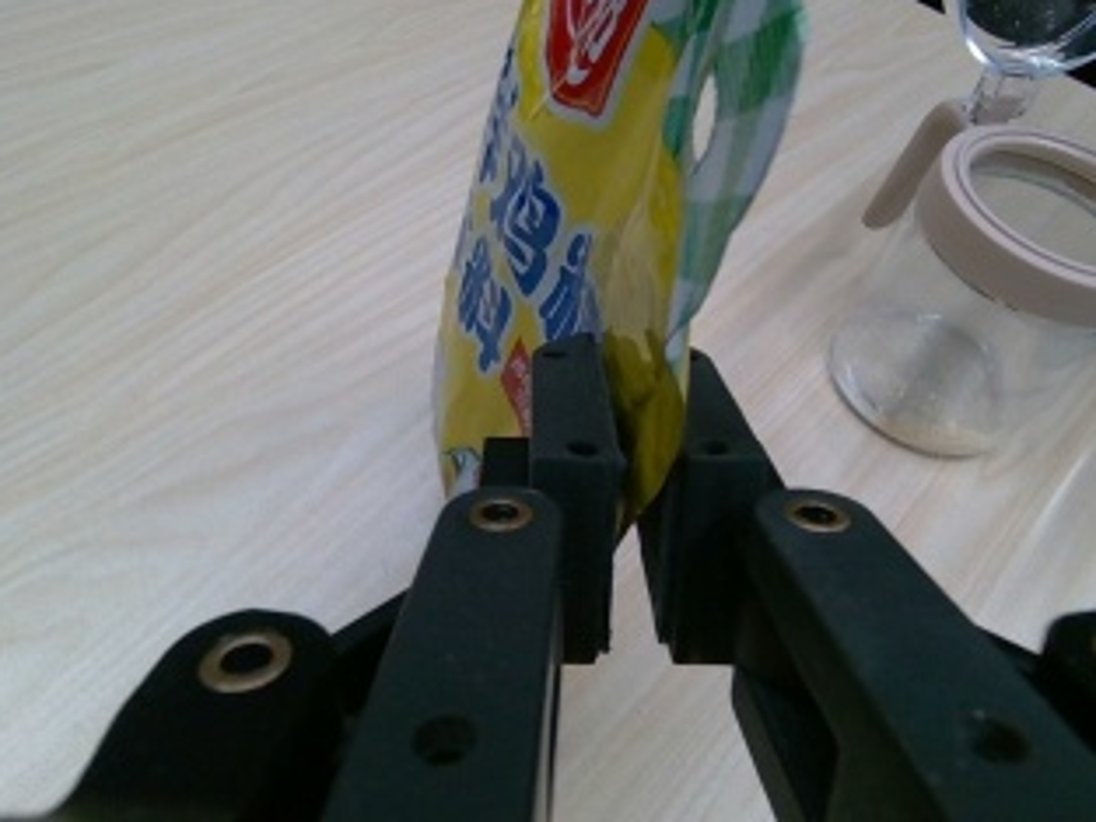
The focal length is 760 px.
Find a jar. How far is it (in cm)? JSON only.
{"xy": [1041, 250], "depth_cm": 21.7}
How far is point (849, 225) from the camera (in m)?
0.366
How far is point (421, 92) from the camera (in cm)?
38.5
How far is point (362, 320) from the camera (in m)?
0.293
